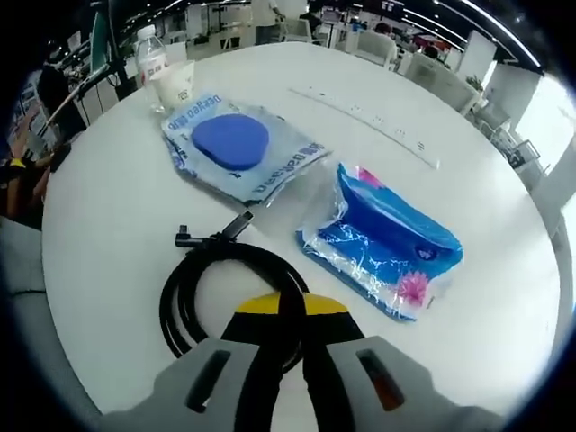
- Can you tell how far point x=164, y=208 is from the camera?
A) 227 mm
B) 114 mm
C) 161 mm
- C
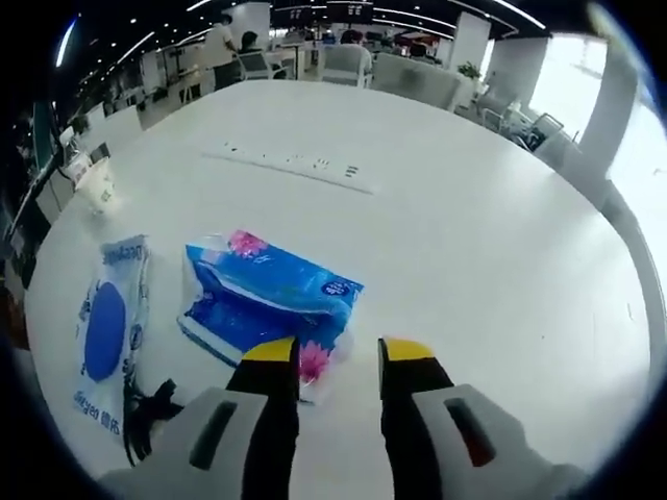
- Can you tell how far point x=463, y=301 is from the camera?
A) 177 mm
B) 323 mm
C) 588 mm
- A
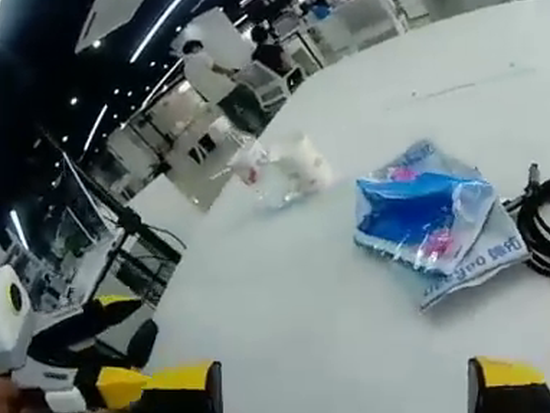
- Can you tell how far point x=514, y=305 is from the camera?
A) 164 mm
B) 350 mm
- A
